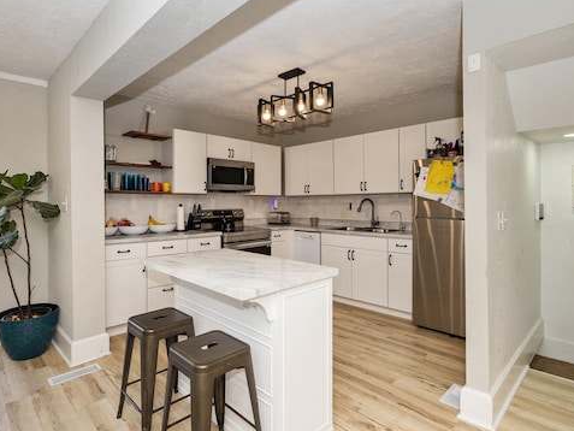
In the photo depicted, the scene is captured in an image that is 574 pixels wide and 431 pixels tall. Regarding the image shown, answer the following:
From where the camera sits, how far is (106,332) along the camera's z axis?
294 cm

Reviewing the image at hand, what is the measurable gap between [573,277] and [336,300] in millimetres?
2322

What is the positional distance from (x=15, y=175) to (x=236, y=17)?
7.77ft

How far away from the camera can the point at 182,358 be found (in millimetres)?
1468

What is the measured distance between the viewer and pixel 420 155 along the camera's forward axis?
3936 mm

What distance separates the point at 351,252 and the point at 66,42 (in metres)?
3.49

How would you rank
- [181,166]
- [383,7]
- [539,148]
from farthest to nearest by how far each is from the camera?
[181,166]
[539,148]
[383,7]

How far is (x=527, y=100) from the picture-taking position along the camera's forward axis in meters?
2.36

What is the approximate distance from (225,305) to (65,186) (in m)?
1.94

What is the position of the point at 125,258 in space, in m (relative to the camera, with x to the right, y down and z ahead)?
(-1.60, 0.42, 3.21)

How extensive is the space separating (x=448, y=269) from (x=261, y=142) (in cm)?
325

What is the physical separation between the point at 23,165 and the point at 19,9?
63.4 inches

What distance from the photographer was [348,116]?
4.88 meters

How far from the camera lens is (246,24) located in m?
2.26

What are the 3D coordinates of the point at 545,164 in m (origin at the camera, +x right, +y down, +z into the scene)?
(2.29, -0.46, 3.15)

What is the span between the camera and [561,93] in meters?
2.23

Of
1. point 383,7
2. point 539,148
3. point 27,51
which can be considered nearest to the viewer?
point 383,7

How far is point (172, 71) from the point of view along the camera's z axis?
309 cm

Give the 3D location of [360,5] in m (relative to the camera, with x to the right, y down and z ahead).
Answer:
(0.44, -1.30, 2.08)

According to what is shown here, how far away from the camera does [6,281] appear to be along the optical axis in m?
3.01

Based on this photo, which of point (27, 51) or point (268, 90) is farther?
point (268, 90)

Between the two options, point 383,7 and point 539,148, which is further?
point 539,148

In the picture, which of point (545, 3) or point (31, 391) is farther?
point (31, 391)
